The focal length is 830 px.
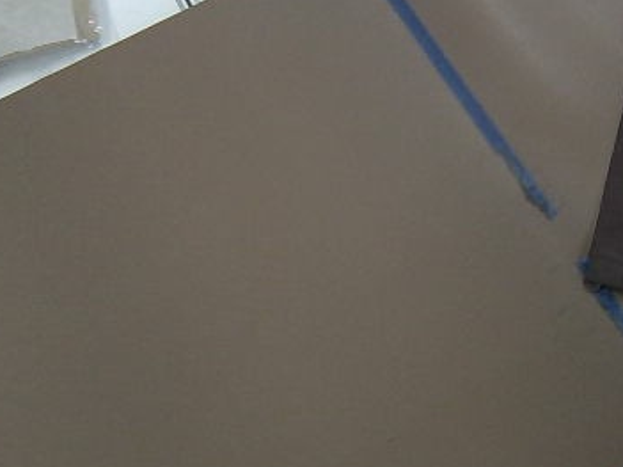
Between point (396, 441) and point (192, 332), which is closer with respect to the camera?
point (396, 441)

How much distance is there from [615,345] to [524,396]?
0.059 m

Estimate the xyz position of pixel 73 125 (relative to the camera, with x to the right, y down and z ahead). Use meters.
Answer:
(-0.153, -0.070, 0.556)

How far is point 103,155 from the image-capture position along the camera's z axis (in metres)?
0.544

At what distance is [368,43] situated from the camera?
54.7cm

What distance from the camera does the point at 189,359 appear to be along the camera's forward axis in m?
0.484

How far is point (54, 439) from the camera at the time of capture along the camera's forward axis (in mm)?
479

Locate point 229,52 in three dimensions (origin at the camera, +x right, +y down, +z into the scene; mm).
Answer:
(-54, -121, 560)

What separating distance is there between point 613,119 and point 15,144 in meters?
0.383

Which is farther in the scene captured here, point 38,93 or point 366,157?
point 38,93

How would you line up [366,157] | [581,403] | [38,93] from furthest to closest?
[38,93]
[366,157]
[581,403]

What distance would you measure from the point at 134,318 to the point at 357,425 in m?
0.147

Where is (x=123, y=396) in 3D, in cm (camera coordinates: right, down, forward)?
(-10.5, 9.2, 48.2)

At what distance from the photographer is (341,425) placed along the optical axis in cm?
45.7

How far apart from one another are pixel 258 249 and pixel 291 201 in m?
0.036

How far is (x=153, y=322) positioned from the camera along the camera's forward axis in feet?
1.628

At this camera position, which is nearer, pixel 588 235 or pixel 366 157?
pixel 588 235

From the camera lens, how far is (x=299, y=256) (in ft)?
1.634

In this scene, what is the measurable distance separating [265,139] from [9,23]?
0.302 metres

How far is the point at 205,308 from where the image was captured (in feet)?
1.622

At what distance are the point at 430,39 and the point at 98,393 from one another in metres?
0.300

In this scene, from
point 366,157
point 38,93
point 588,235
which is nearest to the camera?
point 588,235

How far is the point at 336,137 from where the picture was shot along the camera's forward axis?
524 mm
